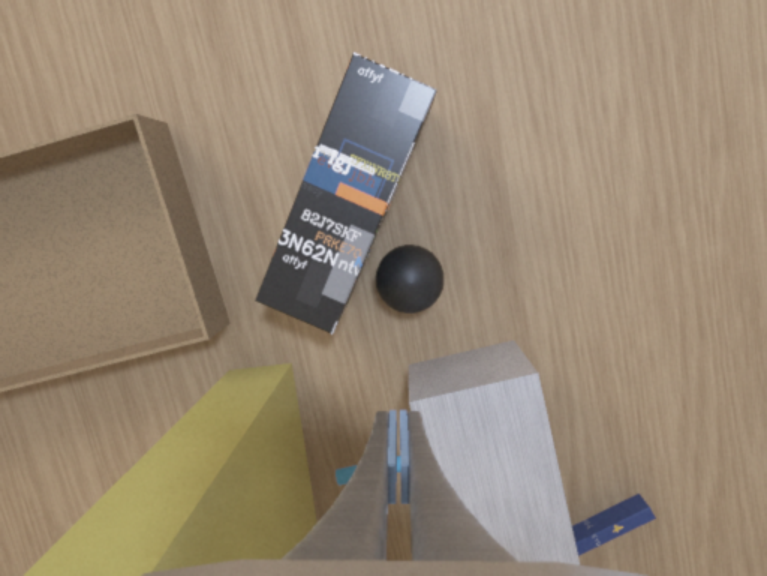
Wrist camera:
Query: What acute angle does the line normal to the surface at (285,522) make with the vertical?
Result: Roughly 90°.
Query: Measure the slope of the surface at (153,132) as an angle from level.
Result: Roughly 90°.
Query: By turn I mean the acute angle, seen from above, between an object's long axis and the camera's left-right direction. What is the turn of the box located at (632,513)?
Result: Roughly 31°.
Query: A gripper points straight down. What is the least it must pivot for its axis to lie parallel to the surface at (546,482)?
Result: Roughly 90°.
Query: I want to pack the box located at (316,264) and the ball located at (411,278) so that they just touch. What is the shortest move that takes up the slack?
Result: Roughly 0.7 centimetres.
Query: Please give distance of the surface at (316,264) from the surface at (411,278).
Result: Roughly 5.3 centimetres.
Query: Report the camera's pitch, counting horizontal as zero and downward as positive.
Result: Roughly 80°.
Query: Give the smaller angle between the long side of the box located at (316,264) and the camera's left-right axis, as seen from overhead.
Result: Roughly 67°.
